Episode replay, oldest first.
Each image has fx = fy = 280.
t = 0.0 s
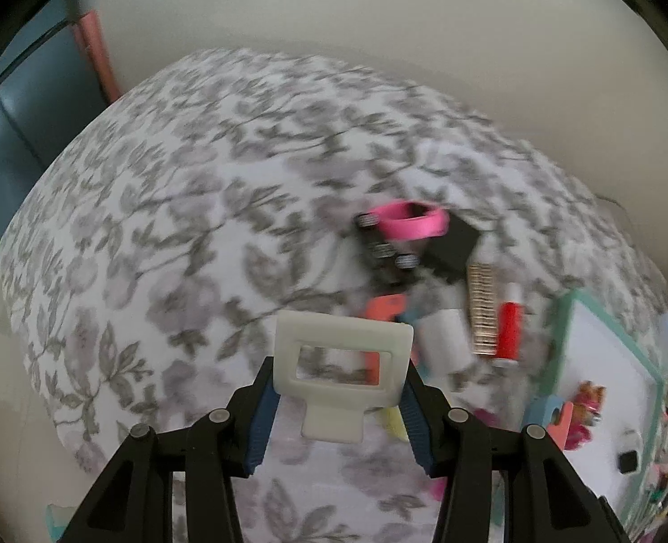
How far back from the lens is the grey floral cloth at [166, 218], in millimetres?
241

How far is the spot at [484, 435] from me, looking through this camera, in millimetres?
60

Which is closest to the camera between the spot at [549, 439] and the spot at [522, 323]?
spot at [549, 439]

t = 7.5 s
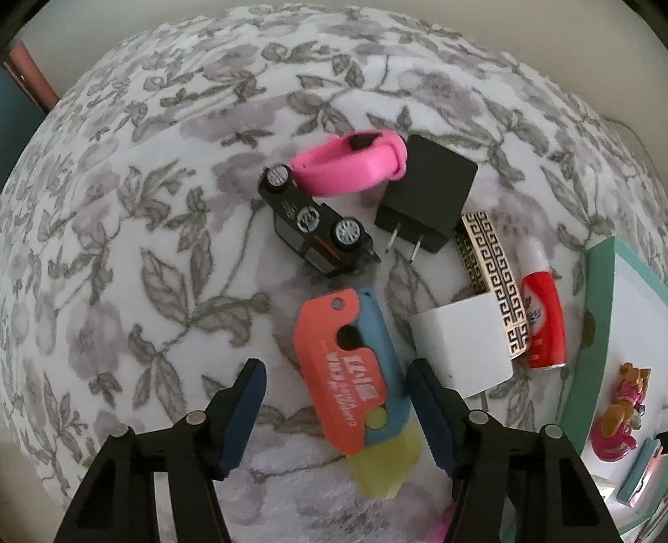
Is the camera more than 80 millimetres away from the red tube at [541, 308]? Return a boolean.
True

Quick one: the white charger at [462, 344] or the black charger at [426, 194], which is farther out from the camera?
black charger

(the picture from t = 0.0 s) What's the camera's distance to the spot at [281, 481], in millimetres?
152

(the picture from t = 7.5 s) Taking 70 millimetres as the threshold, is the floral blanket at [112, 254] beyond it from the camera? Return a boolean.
True

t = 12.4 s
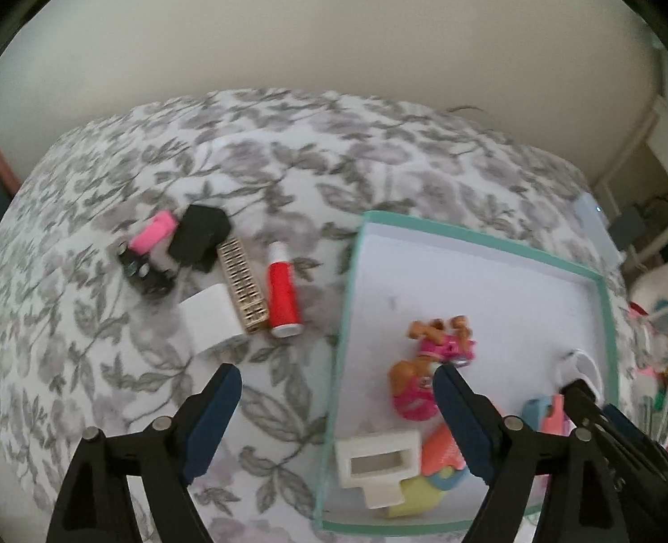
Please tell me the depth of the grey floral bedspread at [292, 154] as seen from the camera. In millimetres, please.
287

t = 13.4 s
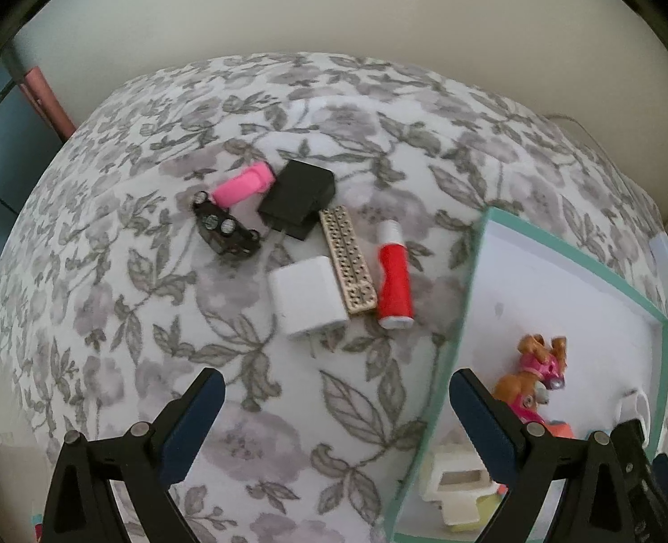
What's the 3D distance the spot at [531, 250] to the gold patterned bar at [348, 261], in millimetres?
154

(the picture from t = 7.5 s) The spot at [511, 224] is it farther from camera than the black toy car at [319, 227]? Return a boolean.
True

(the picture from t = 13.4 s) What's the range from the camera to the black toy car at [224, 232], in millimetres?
178

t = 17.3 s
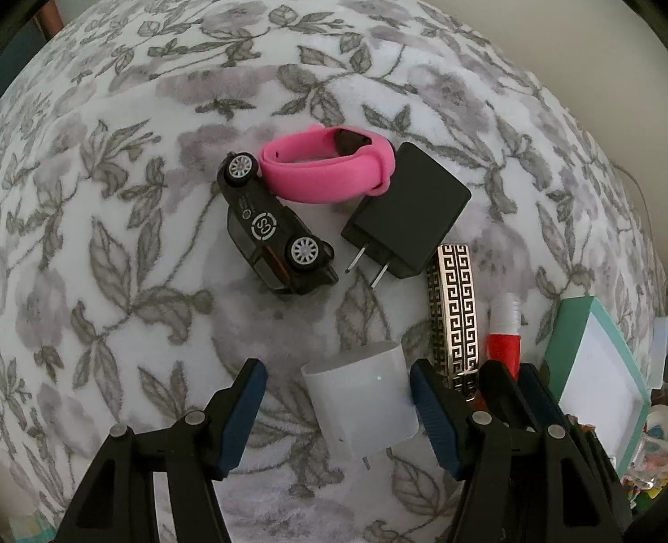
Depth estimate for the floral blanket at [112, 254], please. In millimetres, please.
114

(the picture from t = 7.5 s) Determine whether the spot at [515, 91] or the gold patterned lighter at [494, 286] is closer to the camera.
gold patterned lighter at [494, 286]

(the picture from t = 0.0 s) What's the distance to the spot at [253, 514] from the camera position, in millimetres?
137

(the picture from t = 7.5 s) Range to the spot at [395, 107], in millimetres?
170

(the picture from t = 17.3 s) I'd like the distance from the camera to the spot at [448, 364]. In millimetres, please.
117

